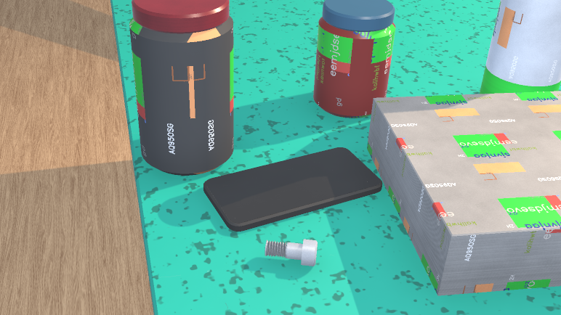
How much distance separates the camera from the jar at <183, 77>? (in m) Number only.
0.504
I need the actual distance from the jar at <183, 77> to the phone at <290, 188>, not the on-screen one. (in m) Number only.
0.126
Distance between the surface at <269, 87> and the bolt at <294, 251> please
(in m) Number only.
0.284
Is the surface at <269, 87> or is the phone at <290, 188> the farther one from the camera?
surface at <269, 87>
How far is the surface at <381, 148> from the surface at <205, 235>? (in m) Number only.
0.174
Can you see whether the surface at <376, 101> or the surface at <205, 235> is farther from the camera?
surface at <376, 101>
Tell me the distance between the camera and the bolt at <294, 251>. (in m) Number only.
0.464
What's nearer the camera in this picture, the surface at <209, 88> or the surface at <73, 215>?
surface at <209, 88>
